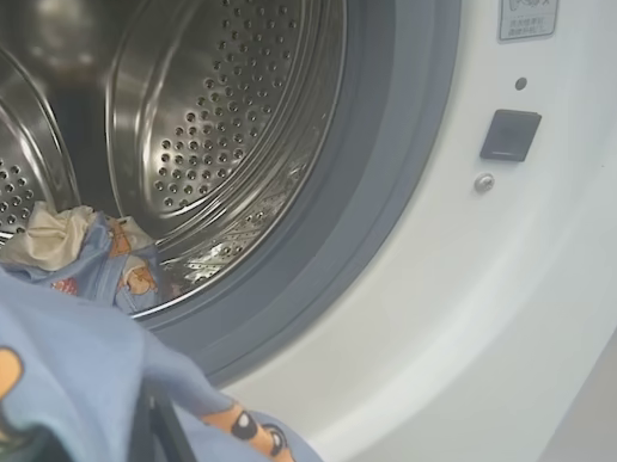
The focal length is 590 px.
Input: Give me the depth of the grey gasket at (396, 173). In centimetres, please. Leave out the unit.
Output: 29.5
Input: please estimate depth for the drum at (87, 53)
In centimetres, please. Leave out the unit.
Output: 55.2
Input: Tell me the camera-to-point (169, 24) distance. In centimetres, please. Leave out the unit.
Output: 57.8
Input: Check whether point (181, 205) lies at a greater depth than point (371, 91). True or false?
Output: true
